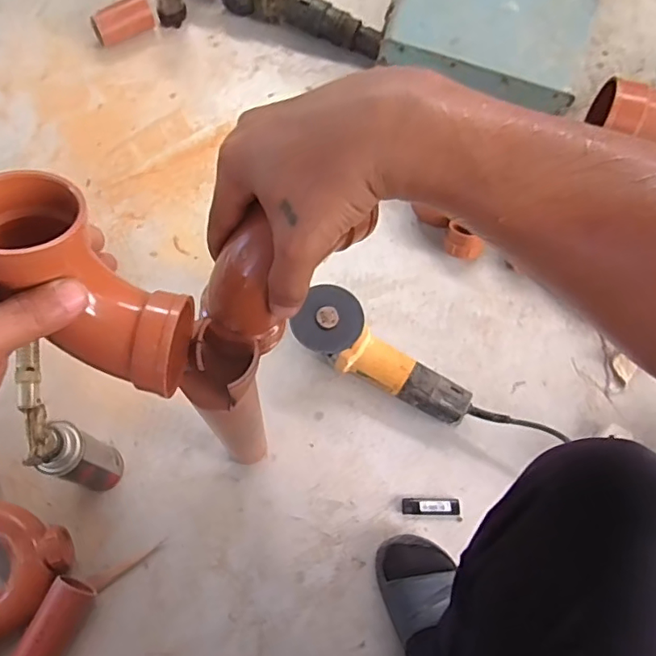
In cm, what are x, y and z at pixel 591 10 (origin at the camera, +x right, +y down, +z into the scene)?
(38.9, -46.6, 93.0)

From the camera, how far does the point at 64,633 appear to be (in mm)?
576

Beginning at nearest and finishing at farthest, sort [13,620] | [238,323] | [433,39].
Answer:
1. [238,323]
2. [13,620]
3. [433,39]

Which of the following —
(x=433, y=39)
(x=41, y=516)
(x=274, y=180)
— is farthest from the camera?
(x=433, y=39)

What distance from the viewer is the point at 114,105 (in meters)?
0.95

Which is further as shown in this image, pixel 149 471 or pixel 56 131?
pixel 56 131

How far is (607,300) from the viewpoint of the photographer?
0.26 metres

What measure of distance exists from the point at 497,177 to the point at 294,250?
0.335 feet

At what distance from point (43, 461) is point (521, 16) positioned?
0.92 metres

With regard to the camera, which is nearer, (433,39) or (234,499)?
(234,499)

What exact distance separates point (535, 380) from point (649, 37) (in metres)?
0.68

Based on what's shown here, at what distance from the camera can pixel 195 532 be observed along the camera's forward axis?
0.68 meters

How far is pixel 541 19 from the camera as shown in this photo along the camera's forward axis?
902 mm

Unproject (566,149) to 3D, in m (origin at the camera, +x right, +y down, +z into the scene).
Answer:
(0.101, -0.074, 0.255)

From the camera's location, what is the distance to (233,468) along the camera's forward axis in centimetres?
71.4

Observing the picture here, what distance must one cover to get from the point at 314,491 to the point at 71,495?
0.35 metres

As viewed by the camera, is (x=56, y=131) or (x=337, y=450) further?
(x=56, y=131)

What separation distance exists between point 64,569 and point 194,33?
0.95 metres

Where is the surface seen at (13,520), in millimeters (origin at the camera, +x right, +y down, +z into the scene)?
(-419, 256, 624)

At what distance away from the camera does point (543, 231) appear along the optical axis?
25.8cm

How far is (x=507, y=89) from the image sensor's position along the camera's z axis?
86.0 centimetres

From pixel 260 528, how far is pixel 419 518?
0.22 m

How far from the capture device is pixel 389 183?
0.27 metres
